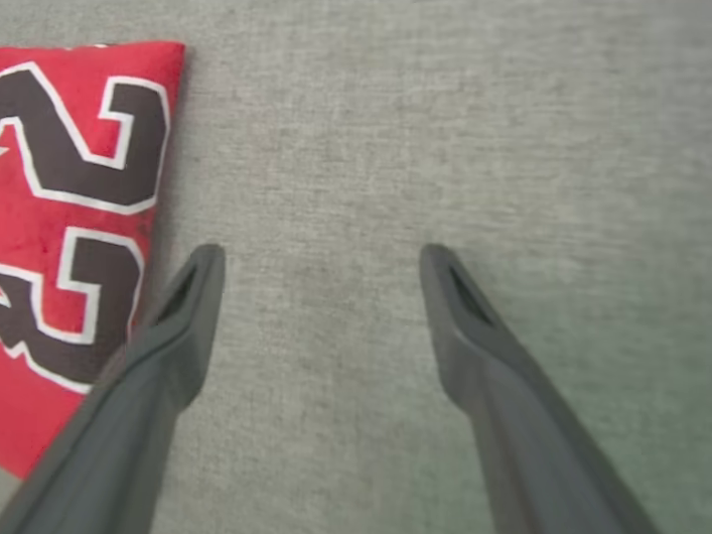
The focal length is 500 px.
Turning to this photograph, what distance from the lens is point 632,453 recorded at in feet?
0.343

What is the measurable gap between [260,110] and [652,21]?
9.7 centimetres

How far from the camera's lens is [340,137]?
12.7 centimetres

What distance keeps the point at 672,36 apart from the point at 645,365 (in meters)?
0.069

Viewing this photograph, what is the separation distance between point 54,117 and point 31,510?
0.113 m

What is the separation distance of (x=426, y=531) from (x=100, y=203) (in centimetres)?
11.6

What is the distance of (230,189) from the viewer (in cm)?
13.8

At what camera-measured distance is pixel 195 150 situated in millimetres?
142

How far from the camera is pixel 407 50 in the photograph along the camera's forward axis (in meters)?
0.123

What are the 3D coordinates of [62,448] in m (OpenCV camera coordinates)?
(-0.038, 0.024, 0.062)

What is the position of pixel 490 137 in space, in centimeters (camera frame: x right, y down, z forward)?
(3.1, -3.0, 11.5)

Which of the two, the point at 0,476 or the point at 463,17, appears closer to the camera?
the point at 463,17

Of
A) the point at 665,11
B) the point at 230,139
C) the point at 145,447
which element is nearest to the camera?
the point at 145,447

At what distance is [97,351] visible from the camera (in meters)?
0.130

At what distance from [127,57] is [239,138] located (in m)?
0.043

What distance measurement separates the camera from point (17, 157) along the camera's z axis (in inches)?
5.00

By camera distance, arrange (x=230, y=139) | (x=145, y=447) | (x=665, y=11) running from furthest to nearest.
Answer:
(x=230, y=139)
(x=665, y=11)
(x=145, y=447)

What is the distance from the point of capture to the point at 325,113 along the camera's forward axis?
12.9cm

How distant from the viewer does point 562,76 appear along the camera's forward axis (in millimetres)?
111

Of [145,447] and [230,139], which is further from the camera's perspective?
[230,139]

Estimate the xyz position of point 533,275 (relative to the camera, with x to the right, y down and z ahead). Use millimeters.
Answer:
(39, 2, 111)

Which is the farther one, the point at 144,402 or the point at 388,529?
the point at 388,529

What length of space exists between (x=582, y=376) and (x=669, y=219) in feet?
0.120
